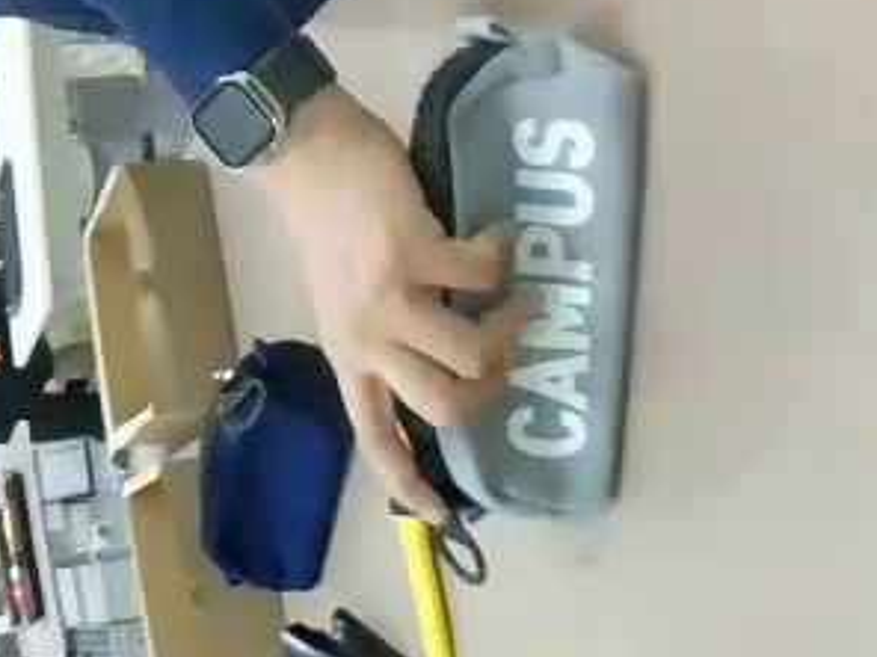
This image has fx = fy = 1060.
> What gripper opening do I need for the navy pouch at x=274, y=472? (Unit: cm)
Close to 11 cm.
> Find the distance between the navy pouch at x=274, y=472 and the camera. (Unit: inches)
I'd say 30 in.
